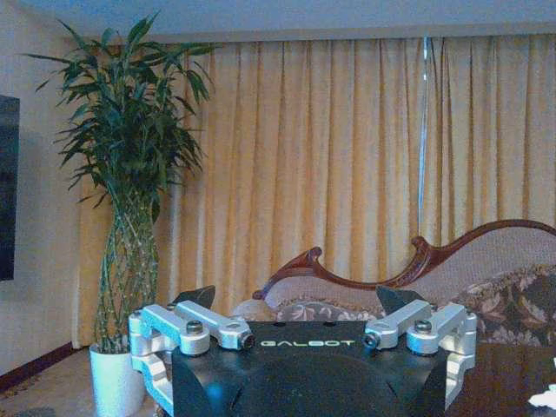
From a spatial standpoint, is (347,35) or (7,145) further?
(347,35)

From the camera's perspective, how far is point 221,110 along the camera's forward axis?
8.128 feet

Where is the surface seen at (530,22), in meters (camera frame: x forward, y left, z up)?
(2.098, -1.548, 1.182)

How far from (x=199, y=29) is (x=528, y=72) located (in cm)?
223.1

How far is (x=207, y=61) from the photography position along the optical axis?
249.7 centimetres

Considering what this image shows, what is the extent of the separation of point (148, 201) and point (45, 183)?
0.902 m

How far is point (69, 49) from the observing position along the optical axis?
240.1 centimetres

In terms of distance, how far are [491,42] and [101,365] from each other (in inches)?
122.90

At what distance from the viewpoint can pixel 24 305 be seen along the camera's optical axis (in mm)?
2110

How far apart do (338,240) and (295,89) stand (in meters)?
1.108

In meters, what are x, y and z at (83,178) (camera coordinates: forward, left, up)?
(2.585, 1.494, 0.264)

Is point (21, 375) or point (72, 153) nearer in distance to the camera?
point (72, 153)

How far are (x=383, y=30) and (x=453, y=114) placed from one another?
739mm

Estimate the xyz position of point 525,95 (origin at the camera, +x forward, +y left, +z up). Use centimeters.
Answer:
(229.4, -166.1, 80.0)

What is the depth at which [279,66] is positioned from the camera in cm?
244.8

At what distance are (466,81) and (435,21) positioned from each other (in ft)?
1.597

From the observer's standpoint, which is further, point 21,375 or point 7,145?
point 21,375

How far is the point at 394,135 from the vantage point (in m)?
2.350

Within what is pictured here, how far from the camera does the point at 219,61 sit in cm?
249.0

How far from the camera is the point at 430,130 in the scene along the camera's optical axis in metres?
2.325

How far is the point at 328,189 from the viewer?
2.387m
